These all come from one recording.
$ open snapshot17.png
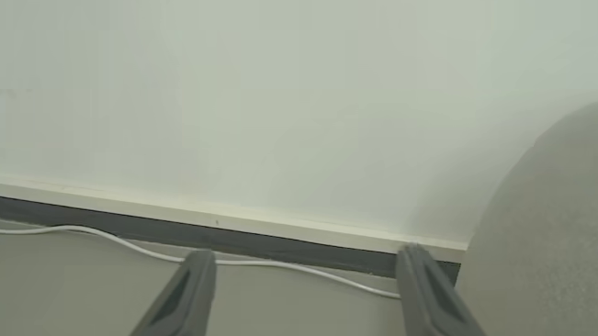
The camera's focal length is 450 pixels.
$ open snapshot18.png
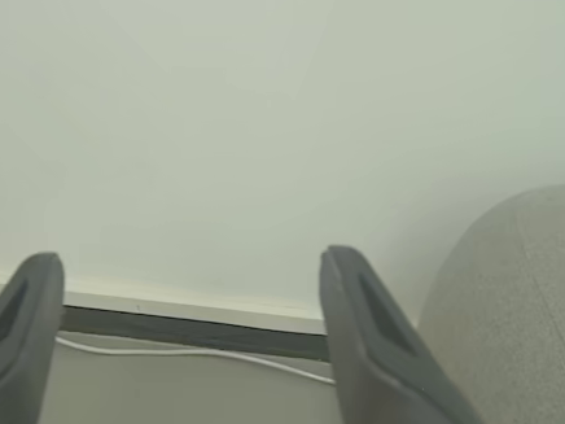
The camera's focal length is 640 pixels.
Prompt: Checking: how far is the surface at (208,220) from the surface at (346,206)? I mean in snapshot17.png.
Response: 19.0 cm

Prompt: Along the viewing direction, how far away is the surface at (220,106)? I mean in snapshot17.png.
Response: 53.8 cm

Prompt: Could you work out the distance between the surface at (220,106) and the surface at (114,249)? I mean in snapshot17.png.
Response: 27.8 cm

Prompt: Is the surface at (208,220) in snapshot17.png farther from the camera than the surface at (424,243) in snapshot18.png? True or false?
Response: False

